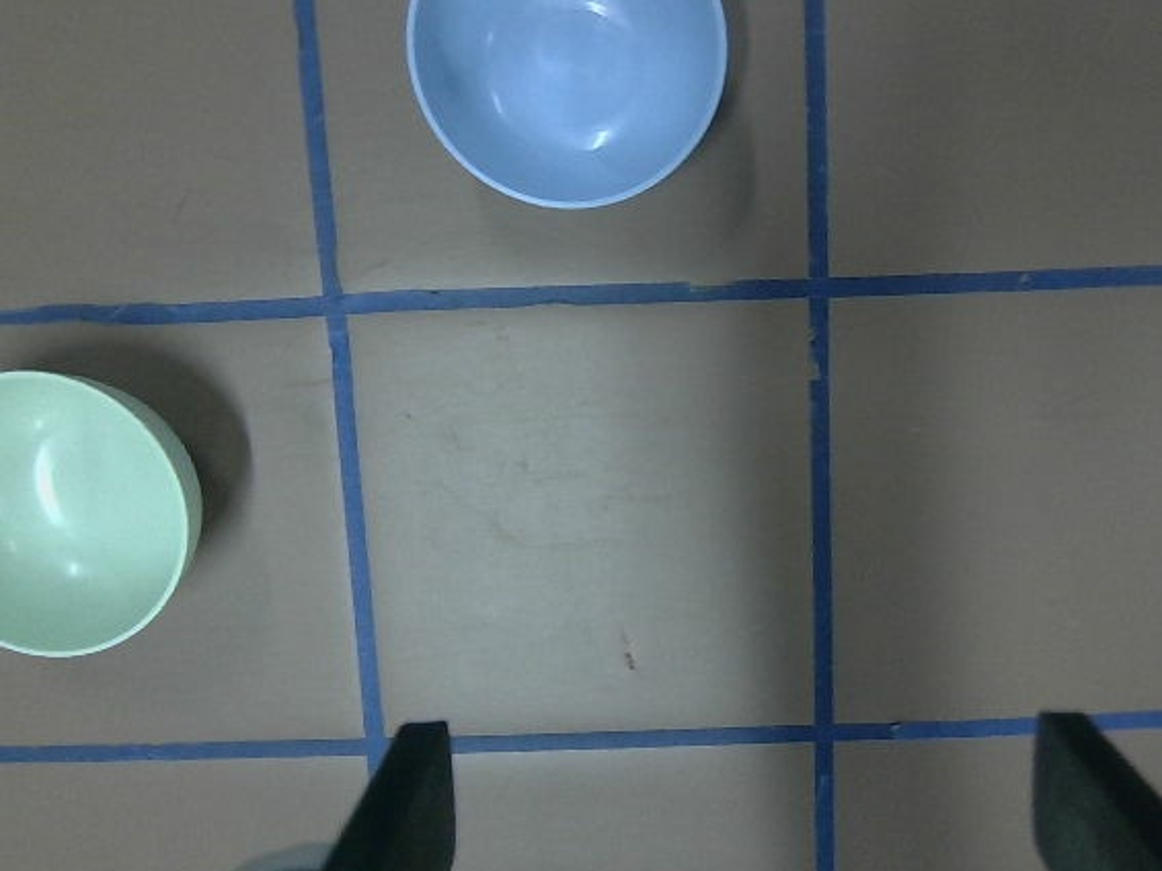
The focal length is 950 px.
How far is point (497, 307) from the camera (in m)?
0.48
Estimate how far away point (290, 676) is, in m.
0.51
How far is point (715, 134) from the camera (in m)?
0.46
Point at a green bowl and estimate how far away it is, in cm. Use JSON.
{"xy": [83, 510], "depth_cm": 48.8}
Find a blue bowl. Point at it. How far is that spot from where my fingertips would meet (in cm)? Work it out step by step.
Where the fingertips would meet: at (736, 737), depth ≈ 16.0 cm
Blue bowl: at (569, 50), depth ≈ 44.5 cm
Forward = object depth − fingertip depth = 44.5 − 16.0 = 28.5 cm
Right of the fingertips ≈ -5.6 cm
Down from the fingertips ≈ -21.9 cm
Total distance = √(forward² + right² + down²) = √(28.5² + (-5.6)² + (-21.9)²) = 36.4 cm
